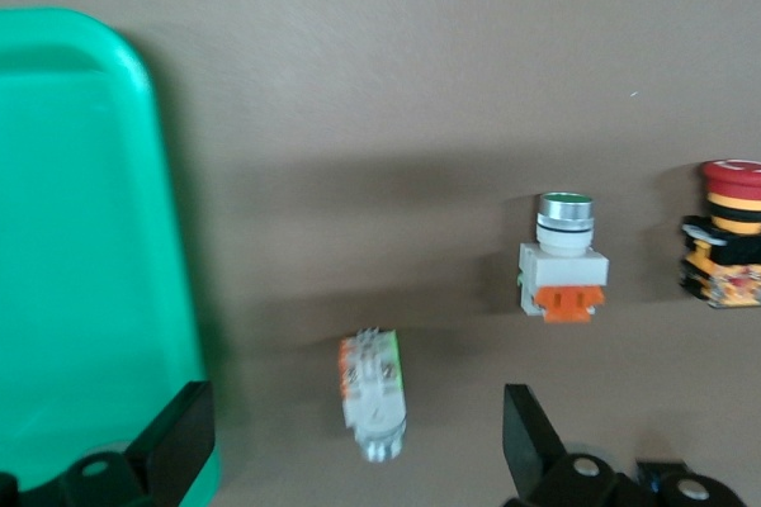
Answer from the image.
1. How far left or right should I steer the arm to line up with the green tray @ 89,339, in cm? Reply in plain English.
To be in line with the green tray @ 89,339, the fingertips should slide 16 centimeters left.
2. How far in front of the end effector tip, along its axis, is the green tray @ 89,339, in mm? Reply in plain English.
In the pointing direction, the distance still to close between the jaws and the green tray @ 89,339 is 105 millimeters.
